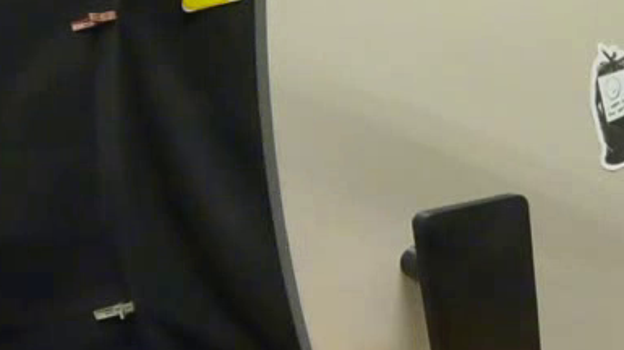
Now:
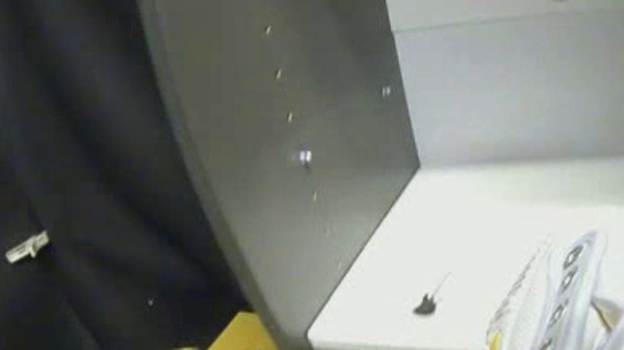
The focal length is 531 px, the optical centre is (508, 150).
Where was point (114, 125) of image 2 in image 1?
[220, 225]
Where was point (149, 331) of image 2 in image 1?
out of view
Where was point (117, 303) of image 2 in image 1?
out of view
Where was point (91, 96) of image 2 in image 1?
[203, 198]
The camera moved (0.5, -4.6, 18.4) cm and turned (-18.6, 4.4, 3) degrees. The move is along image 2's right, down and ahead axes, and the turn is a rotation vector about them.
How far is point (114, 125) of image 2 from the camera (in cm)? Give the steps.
Same point in image 1: (220, 225)
Lens distortion: too large to triangulate
Depth by eye ≈ 62.8 cm
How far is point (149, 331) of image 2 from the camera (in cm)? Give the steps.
Same point in image 1: out of view, so can't triangulate
Depth by eye ≈ 75.1 cm
